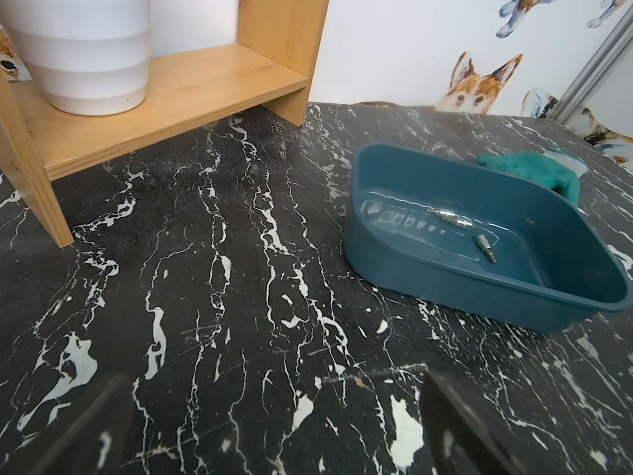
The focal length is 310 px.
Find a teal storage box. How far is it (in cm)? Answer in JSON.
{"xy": [555, 278], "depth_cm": 32.4}
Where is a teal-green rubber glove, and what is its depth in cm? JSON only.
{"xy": [533, 167], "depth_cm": 47.7}
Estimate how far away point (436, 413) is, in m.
0.096
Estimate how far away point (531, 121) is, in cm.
66.3
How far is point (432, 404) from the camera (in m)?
0.102
